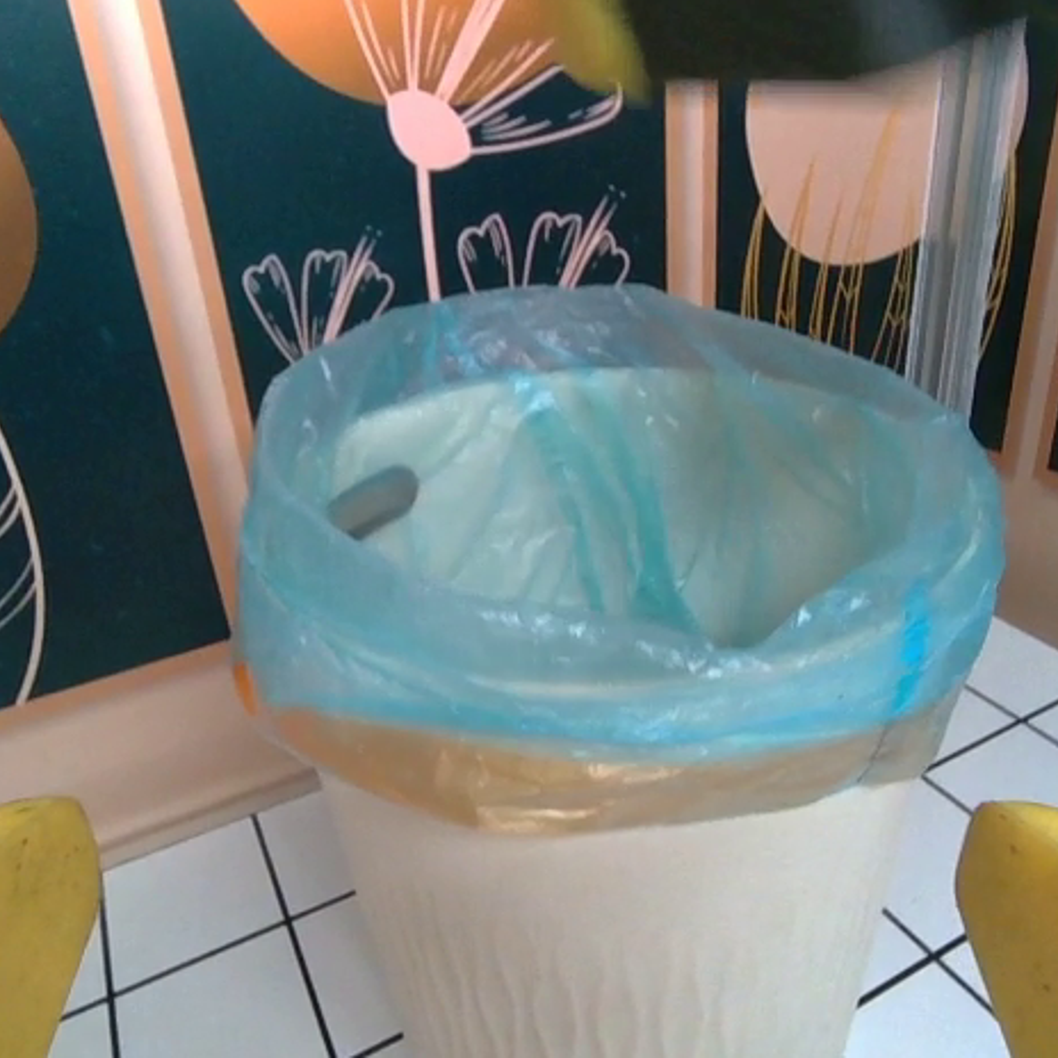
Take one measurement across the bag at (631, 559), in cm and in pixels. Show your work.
Actual size ≈ 23.8 cm
Edges: (240, 559), (1002, 559)
Size in the image = 1002 − 240 = 762 px
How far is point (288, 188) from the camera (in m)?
0.514
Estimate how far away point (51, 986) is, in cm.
8.6
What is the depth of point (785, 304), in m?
0.707
